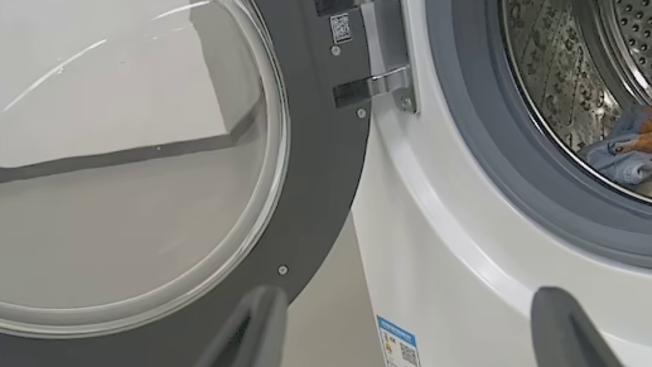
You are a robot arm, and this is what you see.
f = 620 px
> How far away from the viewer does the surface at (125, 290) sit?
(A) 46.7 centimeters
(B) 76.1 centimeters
A
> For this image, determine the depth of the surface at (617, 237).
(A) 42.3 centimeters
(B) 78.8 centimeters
A
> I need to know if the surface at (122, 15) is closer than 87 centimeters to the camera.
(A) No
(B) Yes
B
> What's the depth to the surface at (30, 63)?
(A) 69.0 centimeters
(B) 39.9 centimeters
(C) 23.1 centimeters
B
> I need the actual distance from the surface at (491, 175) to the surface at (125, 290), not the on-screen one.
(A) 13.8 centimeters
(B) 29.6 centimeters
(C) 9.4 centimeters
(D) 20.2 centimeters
B
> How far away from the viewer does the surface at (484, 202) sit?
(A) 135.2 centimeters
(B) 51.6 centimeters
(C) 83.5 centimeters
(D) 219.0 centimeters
B
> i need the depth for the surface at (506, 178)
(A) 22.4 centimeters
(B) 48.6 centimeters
B
